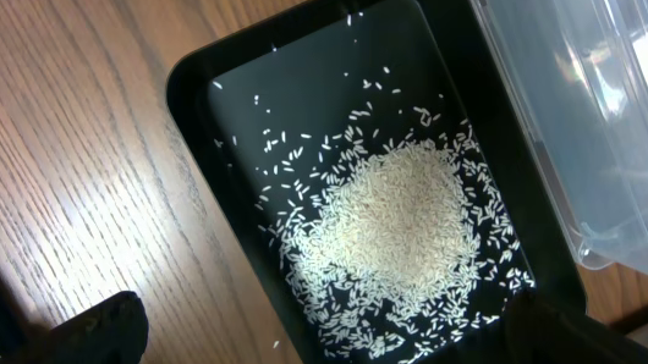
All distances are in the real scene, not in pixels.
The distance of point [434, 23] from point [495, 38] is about 1.9 inches.
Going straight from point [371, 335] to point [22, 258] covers 9.3 inches.
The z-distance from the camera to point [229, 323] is 10.8 inches.
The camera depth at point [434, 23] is 10.3 inches.
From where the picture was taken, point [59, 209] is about 9.9 inches away.
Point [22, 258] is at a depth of 9.9 inches.
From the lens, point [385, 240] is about 10.9 inches away.
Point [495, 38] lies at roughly 10.7 inches from the camera.
